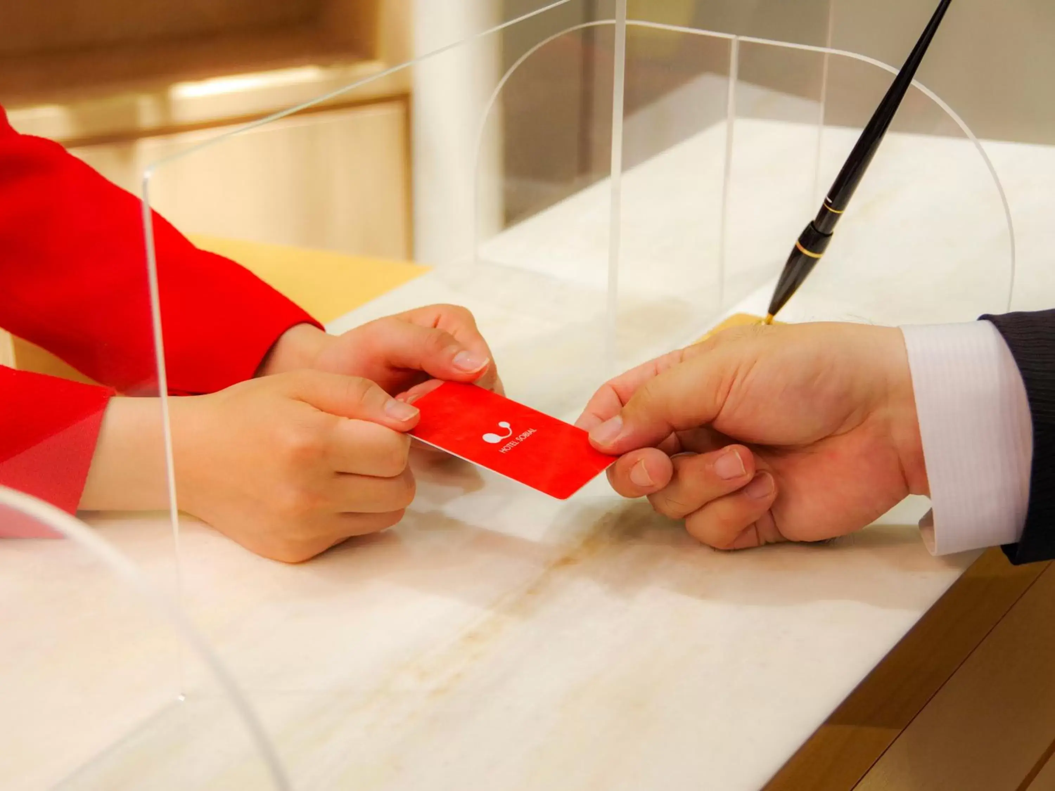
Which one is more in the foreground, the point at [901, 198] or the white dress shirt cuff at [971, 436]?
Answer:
The white dress shirt cuff at [971, 436]
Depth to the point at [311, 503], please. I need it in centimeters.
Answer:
73cm
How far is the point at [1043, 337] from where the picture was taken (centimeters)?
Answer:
78cm
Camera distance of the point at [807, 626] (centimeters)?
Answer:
72cm
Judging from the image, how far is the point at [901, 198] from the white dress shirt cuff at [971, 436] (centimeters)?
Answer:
37cm
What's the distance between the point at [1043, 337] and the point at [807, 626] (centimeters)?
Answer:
18cm
